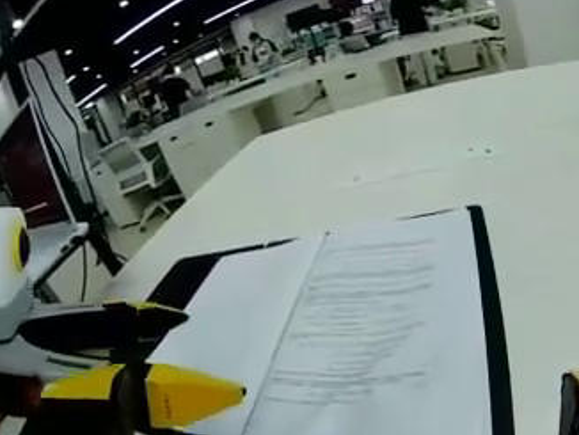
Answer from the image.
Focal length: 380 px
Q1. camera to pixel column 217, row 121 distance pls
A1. 106.3 in.

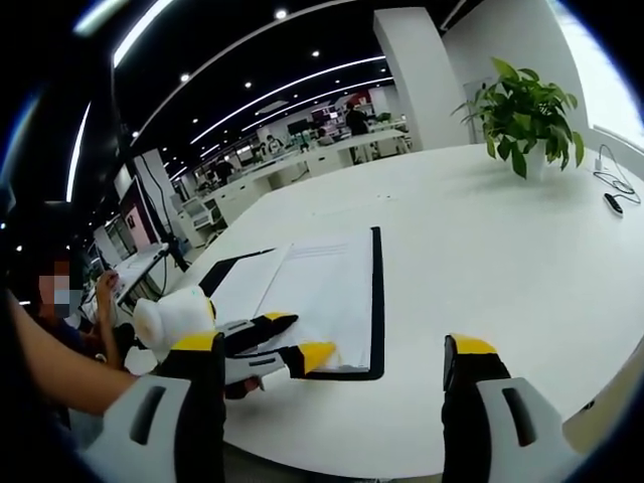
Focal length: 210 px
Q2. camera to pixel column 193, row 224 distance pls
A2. 115.4 in.

